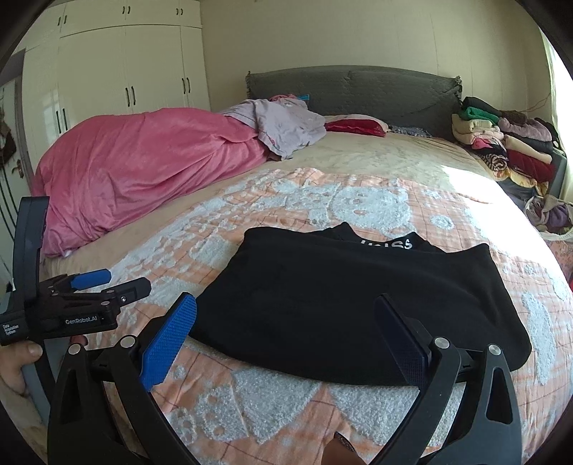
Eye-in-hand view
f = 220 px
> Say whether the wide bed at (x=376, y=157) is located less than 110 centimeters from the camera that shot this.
yes
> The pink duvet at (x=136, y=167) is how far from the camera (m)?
0.487 meters
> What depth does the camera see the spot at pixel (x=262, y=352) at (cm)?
19.9 centimeters
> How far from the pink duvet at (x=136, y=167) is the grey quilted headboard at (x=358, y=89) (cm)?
190.4 centimeters
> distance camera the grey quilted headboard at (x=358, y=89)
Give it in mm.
1586 millimeters
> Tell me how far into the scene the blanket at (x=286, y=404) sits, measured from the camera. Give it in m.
0.161 meters
